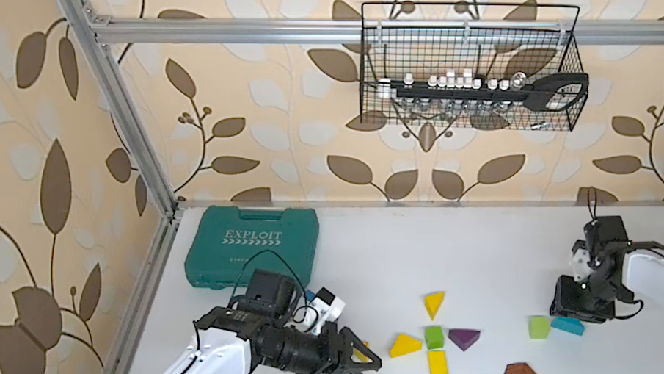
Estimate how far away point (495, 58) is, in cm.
98.3
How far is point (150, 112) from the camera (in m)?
1.091
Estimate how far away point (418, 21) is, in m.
0.932
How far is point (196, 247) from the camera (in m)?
1.106
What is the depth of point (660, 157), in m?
1.162
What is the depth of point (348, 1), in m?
0.911
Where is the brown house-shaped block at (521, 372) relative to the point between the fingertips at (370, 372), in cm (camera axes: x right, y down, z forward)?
25.9, 3.1, 14.1
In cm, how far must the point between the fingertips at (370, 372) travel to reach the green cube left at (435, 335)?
22.9
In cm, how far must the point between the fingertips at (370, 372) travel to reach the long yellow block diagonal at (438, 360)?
21.5
